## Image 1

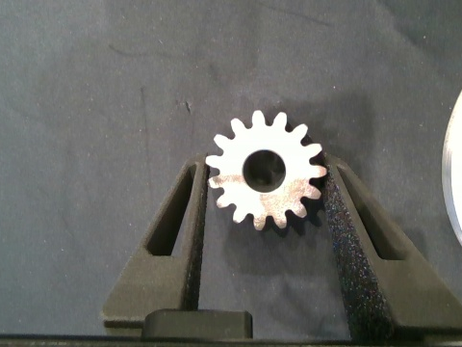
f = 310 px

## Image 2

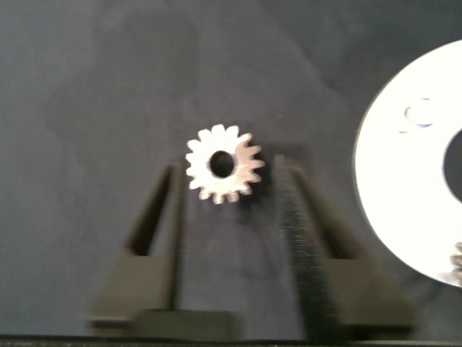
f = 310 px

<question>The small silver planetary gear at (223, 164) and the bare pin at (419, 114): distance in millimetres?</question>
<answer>About 111 millimeters.</answer>
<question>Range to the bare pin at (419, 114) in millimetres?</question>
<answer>About 180 millimeters.</answer>
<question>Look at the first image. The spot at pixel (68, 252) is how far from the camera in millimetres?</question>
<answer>About 151 millimeters.</answer>
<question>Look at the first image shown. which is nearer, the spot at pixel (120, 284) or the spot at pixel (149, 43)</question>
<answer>The spot at pixel (120, 284).</answer>
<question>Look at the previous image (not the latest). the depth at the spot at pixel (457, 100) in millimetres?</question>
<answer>About 118 millimeters.</answer>
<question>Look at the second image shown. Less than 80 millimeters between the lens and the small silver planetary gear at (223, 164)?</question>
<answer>No.</answer>
